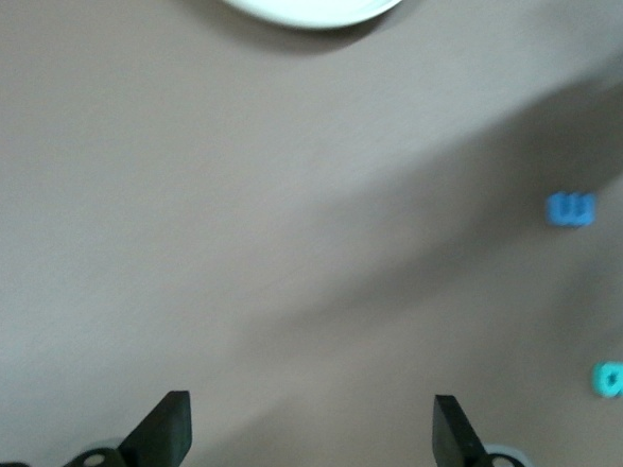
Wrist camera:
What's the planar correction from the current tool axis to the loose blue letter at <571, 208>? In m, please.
To line the gripper up with the loose blue letter at <571, 208> in its own frame, it should move 0.192 m to the right and 0.088 m up.
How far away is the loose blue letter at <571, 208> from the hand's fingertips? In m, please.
About 0.267 m from the loose blue letter at <571, 208>.
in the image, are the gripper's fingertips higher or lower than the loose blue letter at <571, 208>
In the image, the gripper's fingertips appear lower than the loose blue letter at <571, 208>.
